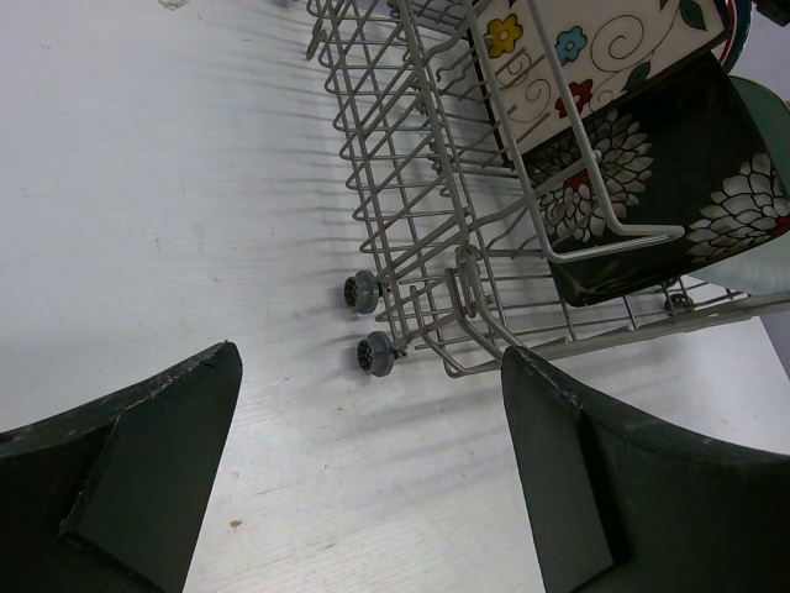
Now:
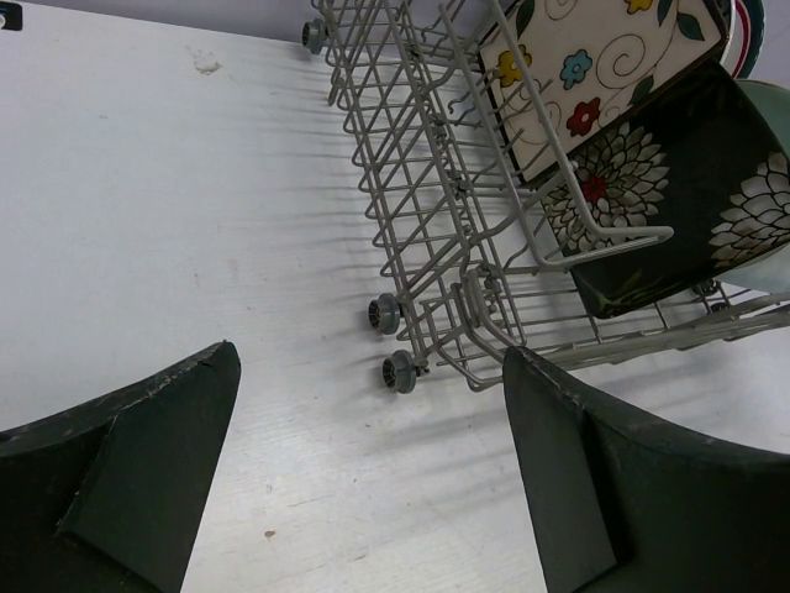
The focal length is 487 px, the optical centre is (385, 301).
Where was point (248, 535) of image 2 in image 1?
[213, 525]
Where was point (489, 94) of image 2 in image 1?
[475, 64]
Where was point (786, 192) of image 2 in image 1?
[767, 193]
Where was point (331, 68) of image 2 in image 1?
[313, 18]
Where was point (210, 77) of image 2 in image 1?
[175, 13]
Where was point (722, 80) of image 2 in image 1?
[715, 74]
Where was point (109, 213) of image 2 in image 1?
[54, 162]
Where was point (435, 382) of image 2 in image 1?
[409, 364]
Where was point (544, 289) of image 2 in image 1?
[520, 273]
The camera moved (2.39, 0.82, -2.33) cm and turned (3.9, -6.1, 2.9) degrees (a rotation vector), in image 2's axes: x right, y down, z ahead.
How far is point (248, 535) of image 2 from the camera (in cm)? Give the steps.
Match in image 1: (213, 525)
Lens distortion: small
Corrected for the turn = (213, 525) rotated by (-3.9, 6.1, -2.9) degrees = (277, 566)
Disparity in y = 566 - 535 = 31 px
Pixels from centre = 566 - 301 = 265 px
Depth = (focal length * move down - pixels from centre * move ahead) / disparity = (487 * 0.82 - 265 * (-2.33)) / 31 = (399.34 - (-617.45)) / 31 = 1016.79 / 31 = 32.8 cm
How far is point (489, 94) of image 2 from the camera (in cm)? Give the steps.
Match in image 1: (475, 64)
Lens distortion: small
Corrected for the turn = (475, 64) rotated by (-3.9, 6.1, -2.9) degrees = (515, 93)
Disparity in x = 515 - 489 = 26 px
Pixels from centre = 515 - 385 = 130 px
Depth = (focal length * move right - pixels from centre * move ahead) / disparity = (487 * 2.39 - 130 * (-2.33)) / 26 = (1163.93 - (-302.9)) / 26 = 1466.83 / 26 = 56.4 cm
